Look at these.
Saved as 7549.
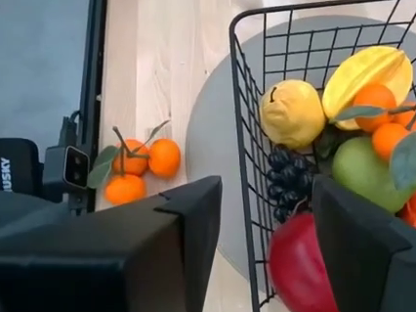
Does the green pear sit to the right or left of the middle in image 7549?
right
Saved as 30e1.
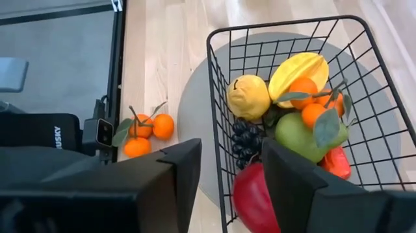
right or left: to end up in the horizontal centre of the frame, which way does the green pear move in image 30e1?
left
